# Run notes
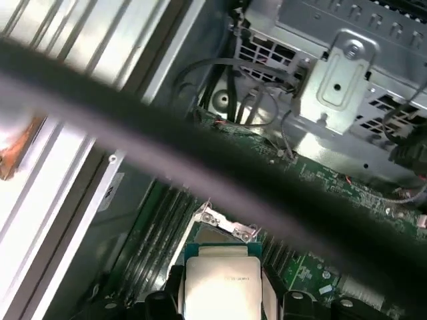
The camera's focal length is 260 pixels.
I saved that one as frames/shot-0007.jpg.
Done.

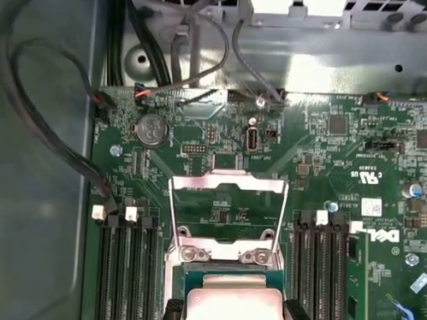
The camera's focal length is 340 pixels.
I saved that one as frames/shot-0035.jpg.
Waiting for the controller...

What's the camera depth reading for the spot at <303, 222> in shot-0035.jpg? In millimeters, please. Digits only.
202
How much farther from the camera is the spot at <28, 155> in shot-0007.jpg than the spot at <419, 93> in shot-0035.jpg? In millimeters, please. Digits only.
79
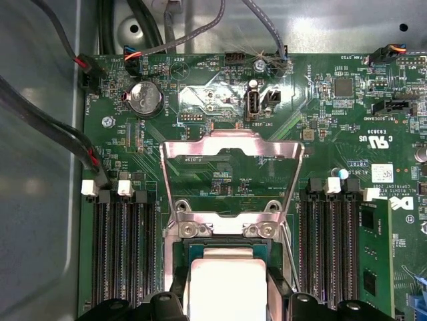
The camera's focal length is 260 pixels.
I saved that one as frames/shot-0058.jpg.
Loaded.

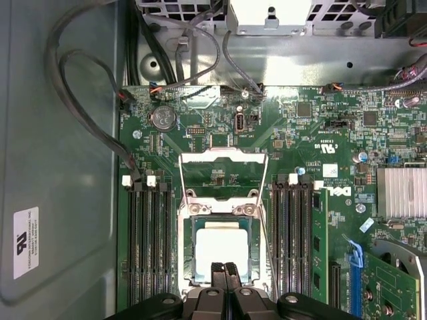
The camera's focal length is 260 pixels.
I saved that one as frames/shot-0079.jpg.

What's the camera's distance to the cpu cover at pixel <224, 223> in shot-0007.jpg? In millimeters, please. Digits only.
282
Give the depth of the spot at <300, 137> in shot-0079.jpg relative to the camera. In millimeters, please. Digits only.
231
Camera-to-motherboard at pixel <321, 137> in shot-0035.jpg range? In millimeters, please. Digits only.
223
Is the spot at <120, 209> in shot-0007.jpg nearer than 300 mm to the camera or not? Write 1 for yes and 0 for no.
1
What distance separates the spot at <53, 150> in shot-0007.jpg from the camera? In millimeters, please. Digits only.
320
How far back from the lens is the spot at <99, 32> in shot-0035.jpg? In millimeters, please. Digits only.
237
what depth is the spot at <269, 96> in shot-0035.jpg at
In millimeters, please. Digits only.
225
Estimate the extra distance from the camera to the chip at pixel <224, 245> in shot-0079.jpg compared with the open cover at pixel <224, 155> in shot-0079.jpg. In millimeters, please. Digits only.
40
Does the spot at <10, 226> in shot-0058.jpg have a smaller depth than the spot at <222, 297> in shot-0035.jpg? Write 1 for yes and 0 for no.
1
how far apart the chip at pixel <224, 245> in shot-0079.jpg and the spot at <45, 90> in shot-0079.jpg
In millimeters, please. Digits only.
166
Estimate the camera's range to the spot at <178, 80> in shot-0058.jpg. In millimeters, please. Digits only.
166
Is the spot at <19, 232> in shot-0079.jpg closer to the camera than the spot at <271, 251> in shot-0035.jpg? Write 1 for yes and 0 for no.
1
